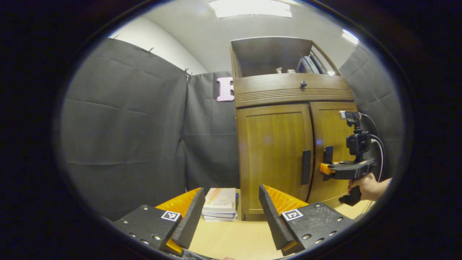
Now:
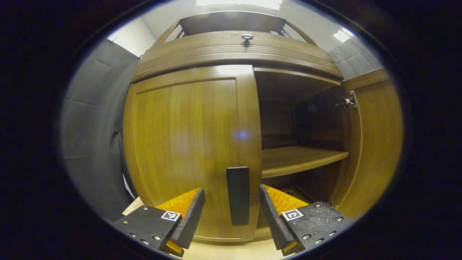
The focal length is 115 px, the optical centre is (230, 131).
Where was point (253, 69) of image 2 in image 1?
[309, 105]
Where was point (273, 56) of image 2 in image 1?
[318, 96]
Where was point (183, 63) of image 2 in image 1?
[271, 101]
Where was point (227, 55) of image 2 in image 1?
[295, 98]
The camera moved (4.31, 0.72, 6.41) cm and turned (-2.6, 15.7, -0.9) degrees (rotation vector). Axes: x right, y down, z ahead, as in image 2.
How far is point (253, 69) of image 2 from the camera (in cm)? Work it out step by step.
Match in image 1: (309, 105)
Lens distortion: too large to triangulate
Depth ≈ 6.1 cm
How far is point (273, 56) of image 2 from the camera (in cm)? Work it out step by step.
Match in image 1: (318, 96)
Lens distortion: too large to triangulate
Depth ≈ 5.8 cm
